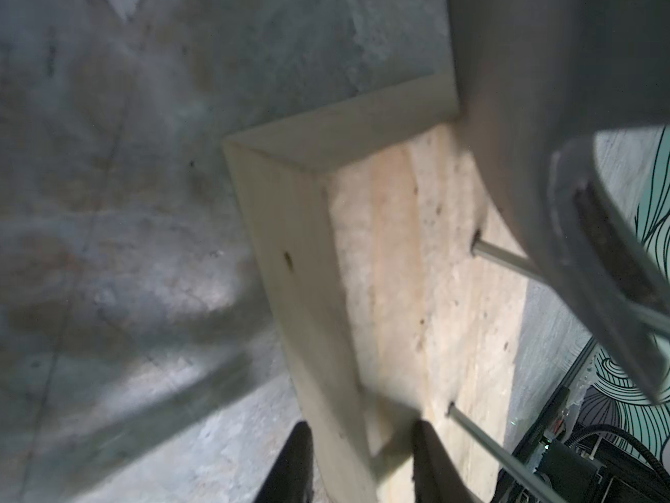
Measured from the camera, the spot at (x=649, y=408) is 57.8 centimeters away.
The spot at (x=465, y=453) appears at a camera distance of 12.4 centimeters.
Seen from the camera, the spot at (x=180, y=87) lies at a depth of 6.9 centimeters.
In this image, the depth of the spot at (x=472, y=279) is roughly 8.7 centimeters.
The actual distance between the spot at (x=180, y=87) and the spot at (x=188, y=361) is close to 5.9 centimeters.
